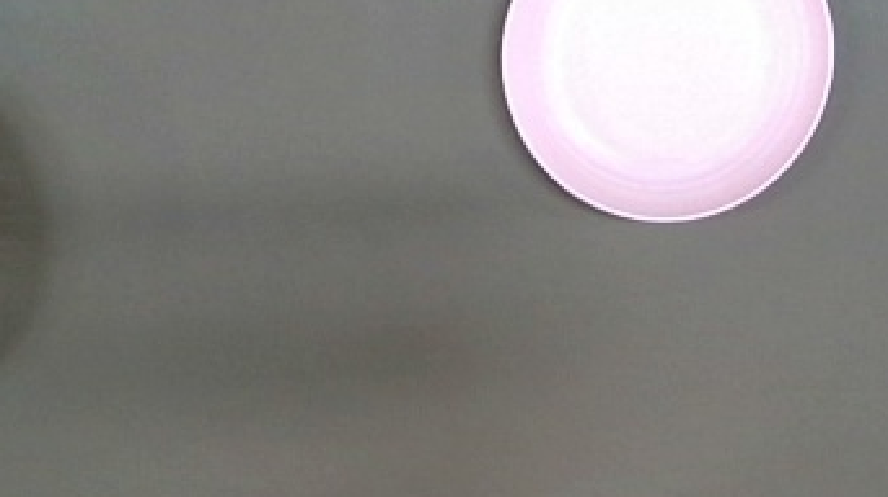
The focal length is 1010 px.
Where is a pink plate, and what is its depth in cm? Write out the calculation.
Location: (669, 27)
Opposite edges: (503, 54), (832, 54)
Apparent span = 832 - 503 = 329 px
Physical span ~ 19.7 cm
Depth = focal length * physical span / apparent span = 1010 * 19.7 / 329 = 60.5 cm
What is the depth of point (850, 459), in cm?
66.6
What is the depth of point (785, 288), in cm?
64.4
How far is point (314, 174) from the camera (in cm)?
63.4
